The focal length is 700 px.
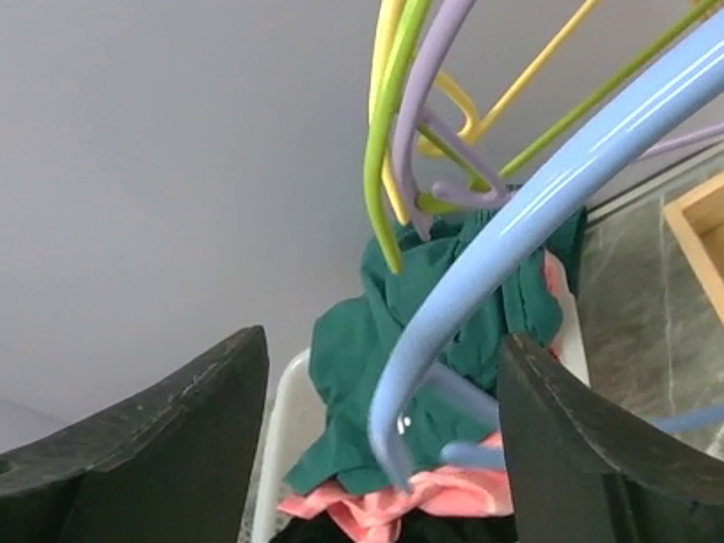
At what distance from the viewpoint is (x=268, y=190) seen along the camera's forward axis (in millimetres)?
690

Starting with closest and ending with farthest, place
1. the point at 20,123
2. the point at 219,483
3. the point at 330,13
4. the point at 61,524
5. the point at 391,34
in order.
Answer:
the point at 61,524
the point at 219,483
the point at 391,34
the point at 330,13
the point at 20,123

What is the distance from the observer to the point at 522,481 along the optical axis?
10.8 centimetres

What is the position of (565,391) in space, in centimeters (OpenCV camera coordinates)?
(3.0, 1.8, 10.3)

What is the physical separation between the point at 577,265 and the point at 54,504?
0.695 meters

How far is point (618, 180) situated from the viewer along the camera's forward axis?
2.342 ft

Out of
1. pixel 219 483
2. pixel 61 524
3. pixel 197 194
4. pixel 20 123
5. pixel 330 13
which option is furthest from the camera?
pixel 197 194

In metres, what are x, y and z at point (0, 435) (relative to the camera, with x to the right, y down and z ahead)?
(-0.463, 0.211, 0.923)

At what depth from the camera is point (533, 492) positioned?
0.100m

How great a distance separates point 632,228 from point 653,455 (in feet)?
2.159

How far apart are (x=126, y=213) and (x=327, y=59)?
0.268 m

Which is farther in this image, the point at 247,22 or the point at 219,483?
the point at 247,22

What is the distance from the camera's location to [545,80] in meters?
0.603

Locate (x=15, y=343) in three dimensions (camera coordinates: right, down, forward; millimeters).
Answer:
(-414, 86, 857)

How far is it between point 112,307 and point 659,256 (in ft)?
1.951

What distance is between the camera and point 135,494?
0.261ft

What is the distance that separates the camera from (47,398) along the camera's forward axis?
0.946 metres

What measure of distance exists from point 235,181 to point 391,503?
1.085ft

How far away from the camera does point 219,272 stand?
776 mm

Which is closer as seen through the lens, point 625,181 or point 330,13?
point 330,13

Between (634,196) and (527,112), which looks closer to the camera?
(527,112)

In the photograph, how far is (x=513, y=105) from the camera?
0.621 metres

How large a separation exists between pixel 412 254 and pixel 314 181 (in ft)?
0.413
